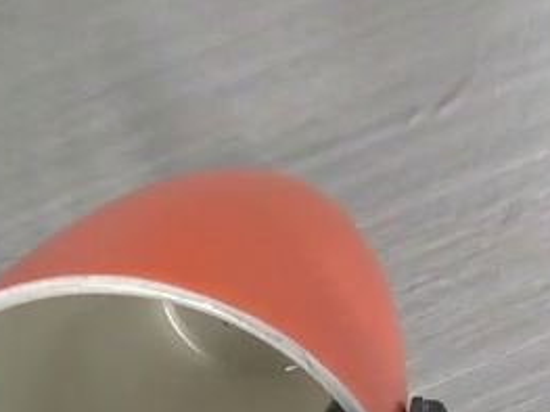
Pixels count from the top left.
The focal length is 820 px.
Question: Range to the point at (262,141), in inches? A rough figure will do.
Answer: 12 in

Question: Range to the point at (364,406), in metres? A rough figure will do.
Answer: 0.11 m

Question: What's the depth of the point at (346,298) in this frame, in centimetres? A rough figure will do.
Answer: 13 cm

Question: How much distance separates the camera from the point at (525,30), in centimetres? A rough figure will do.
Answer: 31 cm

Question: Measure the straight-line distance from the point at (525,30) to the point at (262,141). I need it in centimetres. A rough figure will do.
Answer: 11 cm

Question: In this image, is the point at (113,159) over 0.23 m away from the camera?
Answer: yep

